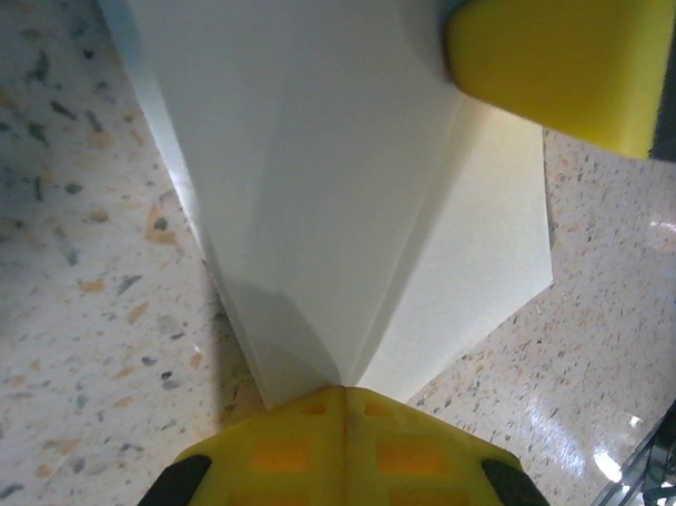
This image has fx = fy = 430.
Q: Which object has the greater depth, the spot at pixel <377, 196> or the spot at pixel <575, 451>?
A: The spot at pixel <575, 451>
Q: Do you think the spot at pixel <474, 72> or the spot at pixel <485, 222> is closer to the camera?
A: The spot at pixel <474, 72>
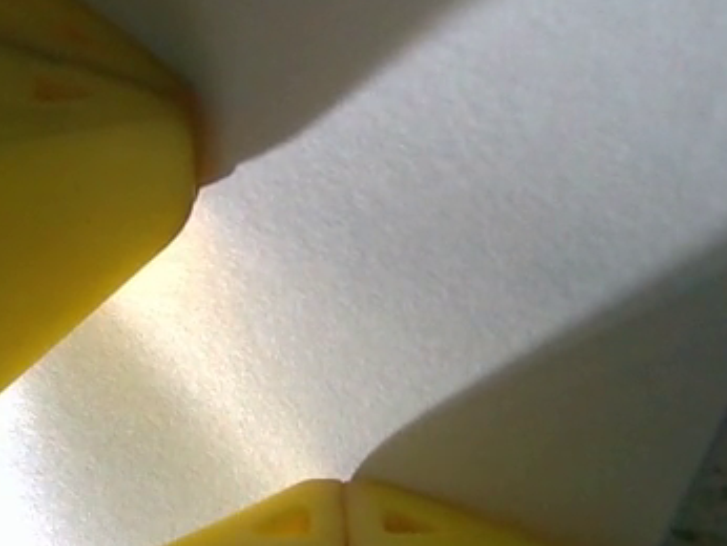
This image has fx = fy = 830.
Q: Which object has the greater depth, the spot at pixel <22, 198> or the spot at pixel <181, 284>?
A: The spot at pixel <181, 284>
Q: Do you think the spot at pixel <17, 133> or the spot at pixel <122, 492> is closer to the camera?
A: The spot at pixel <17, 133>
